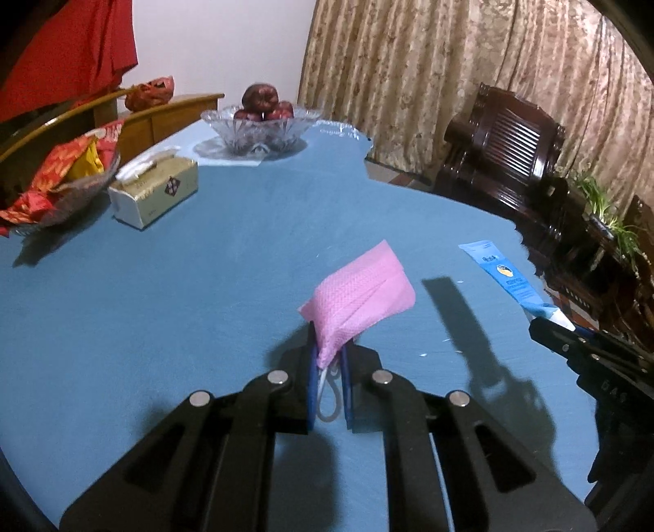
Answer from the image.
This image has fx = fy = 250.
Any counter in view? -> Yes.
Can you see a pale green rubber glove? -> No.
